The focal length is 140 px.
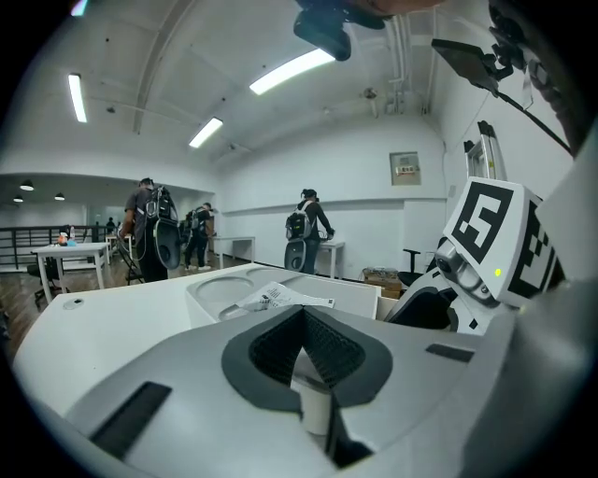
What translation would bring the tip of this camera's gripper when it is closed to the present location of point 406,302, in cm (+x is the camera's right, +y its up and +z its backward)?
(11.8, -2.6, -2.7)

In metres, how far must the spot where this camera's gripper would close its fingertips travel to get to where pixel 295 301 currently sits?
0.045

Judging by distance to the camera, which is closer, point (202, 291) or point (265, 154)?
point (202, 291)

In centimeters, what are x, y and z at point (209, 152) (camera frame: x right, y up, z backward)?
(-277.2, 252.7, -345.4)

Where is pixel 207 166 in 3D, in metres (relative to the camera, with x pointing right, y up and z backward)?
(-2.925, 2.174, -3.674)

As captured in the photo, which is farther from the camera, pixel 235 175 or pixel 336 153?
pixel 235 175

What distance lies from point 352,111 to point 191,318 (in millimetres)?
3227

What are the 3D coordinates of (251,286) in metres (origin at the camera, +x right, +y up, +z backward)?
(-0.079, -0.079, -0.209)

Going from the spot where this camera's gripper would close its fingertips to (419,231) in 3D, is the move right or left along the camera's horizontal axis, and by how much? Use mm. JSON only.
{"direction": "right", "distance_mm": 1790}

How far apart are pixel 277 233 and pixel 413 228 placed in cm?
265.8

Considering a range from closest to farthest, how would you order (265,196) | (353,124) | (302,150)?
(353,124) < (302,150) < (265,196)

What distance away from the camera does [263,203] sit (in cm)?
327.3

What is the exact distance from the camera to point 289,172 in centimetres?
285.9

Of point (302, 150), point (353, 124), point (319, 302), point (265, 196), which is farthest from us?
point (265, 196)

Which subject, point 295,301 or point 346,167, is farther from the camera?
point 346,167

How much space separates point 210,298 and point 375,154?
272.5cm

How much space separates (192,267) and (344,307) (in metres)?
3.810

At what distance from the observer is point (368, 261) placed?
7.478 ft

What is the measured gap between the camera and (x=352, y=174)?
224.0 centimetres

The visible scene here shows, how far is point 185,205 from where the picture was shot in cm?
467.4

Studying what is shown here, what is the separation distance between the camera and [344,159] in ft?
7.496

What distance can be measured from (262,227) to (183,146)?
11.036 ft

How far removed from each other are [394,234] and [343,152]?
168.9 cm

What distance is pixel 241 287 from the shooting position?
0.665 ft

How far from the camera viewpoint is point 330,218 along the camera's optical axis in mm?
2580

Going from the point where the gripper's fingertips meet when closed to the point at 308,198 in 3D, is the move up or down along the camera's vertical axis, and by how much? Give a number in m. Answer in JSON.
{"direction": "up", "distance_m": 0.616}

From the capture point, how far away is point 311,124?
2.468 metres
